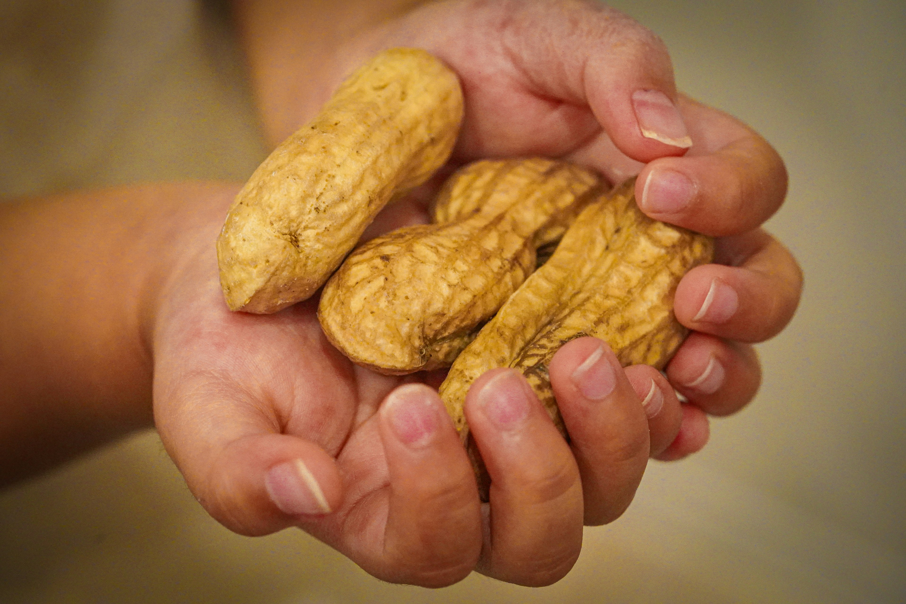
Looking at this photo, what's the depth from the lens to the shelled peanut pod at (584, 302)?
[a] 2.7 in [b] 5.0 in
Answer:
[b] 5.0 in
